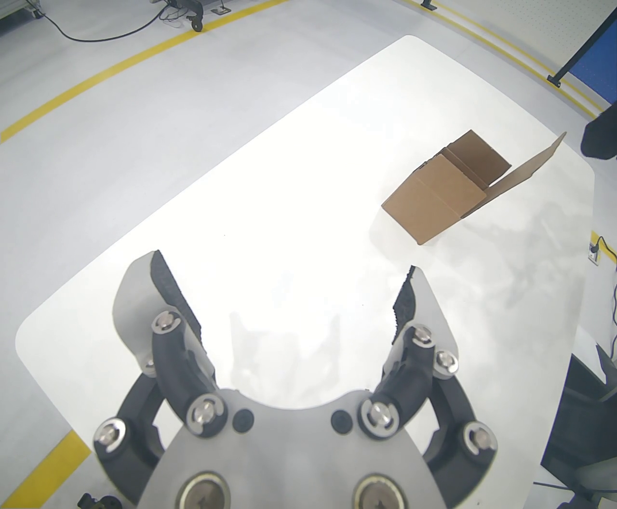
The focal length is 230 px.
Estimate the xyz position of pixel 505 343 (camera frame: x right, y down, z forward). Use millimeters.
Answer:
(292, 118, 302)

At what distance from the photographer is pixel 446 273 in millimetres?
327

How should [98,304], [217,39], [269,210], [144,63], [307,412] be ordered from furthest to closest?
[217,39] > [144,63] > [269,210] > [98,304] > [307,412]

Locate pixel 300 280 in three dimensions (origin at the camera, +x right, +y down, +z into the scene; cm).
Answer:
(0.6, 2.7, 29.0)

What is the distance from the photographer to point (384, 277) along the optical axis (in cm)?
31.0

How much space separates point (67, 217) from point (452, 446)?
4.324 ft

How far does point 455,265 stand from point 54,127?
1771 millimetres

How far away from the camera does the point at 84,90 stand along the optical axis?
1171mm

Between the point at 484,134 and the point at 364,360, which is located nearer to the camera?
the point at 364,360

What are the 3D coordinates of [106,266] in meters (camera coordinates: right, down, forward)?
(-0.217, 0.009, 0.257)

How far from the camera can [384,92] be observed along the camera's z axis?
457 millimetres

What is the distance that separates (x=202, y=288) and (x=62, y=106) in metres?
1.66

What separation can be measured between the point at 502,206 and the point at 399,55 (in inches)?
16.92

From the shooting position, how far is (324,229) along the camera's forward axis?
32.2 centimetres

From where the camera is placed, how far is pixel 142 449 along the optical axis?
0.06 metres

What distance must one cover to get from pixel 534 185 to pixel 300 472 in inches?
25.26

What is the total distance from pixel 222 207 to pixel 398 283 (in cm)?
25.8

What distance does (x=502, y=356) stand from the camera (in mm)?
294

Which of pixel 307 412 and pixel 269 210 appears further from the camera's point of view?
pixel 269 210

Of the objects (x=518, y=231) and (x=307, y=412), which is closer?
(x=307, y=412)

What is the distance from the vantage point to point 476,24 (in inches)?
78.77

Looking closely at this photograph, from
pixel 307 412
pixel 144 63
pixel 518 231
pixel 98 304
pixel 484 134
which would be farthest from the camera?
pixel 144 63

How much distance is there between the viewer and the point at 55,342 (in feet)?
0.73
